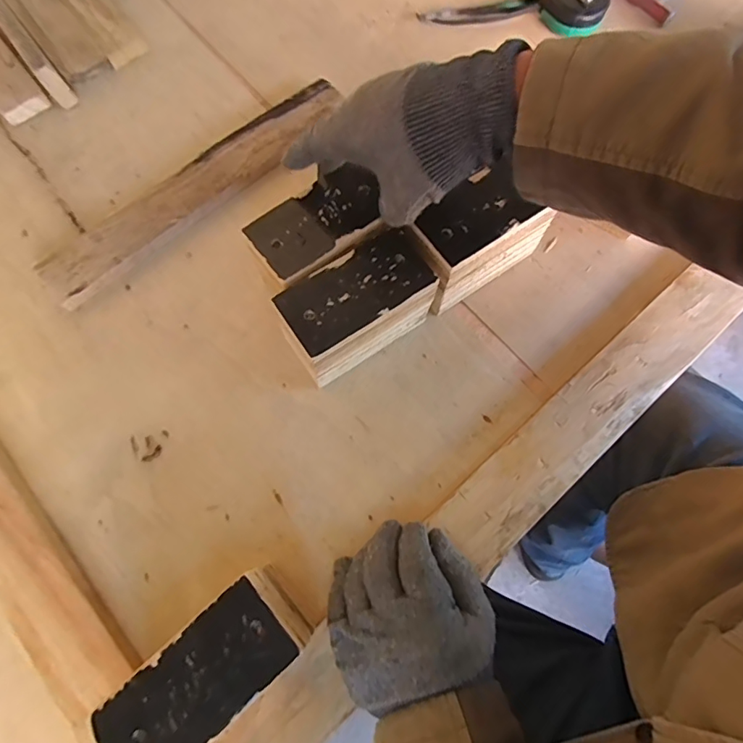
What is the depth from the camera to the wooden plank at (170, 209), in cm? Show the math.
Edge pixels: (50, 291), (339, 95)
Real span parallel to the image plane: about 35.2 cm
Span in the image = sqrt((339 - 50)^2 + (291 - 95)^2) = 349 px
Focal length: about 490 px
Distance from the camera = focal length * real span / span in the image = 490 * 35.2 / 349 = 49.4 cm
